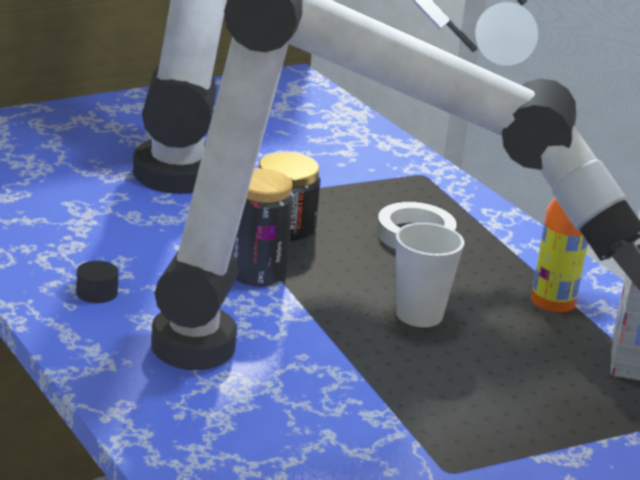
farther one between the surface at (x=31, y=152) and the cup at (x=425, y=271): The surface at (x=31, y=152)
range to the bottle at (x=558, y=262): 1.85 m
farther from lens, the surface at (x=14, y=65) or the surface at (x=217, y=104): The surface at (x=14, y=65)
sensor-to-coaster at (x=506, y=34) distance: 2.03 m
